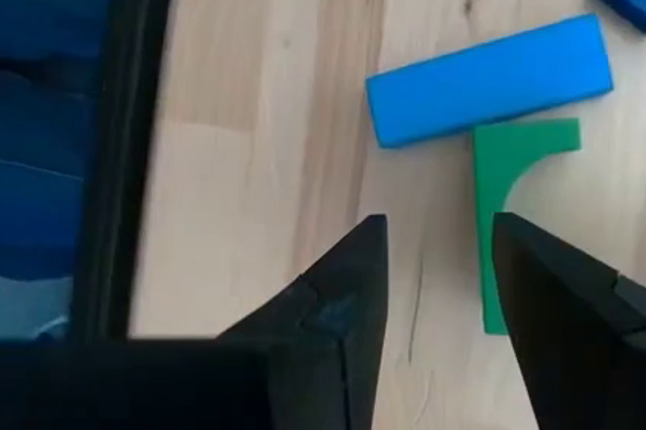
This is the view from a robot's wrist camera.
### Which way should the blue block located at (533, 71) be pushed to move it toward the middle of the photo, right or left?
left

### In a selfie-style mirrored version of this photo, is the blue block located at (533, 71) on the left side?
yes

